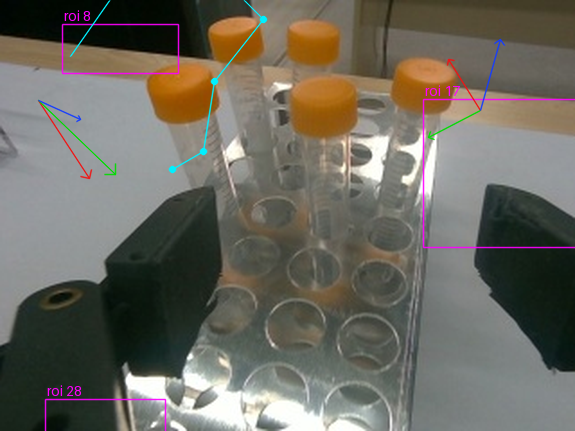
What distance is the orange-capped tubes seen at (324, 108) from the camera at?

11.6 centimeters

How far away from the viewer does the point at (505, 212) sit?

8.3 centimeters

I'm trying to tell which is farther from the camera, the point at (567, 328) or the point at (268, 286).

the point at (268, 286)

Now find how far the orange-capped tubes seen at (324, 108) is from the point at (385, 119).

10.3 centimeters

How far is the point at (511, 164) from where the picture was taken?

28.9 centimeters

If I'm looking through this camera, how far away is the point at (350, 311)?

12.8 centimeters

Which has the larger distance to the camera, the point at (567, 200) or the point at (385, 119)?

the point at (567, 200)

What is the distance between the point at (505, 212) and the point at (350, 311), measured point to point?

6.2 centimeters

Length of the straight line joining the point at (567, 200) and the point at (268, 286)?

24.1 centimeters

